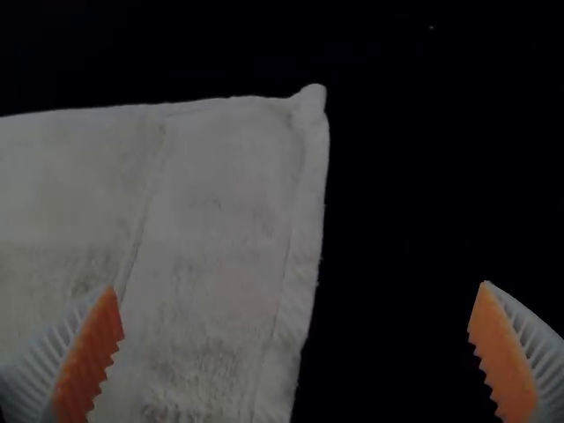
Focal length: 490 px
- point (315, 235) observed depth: 20 centimetres
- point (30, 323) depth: 20 centimetres
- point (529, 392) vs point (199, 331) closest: point (529, 392)
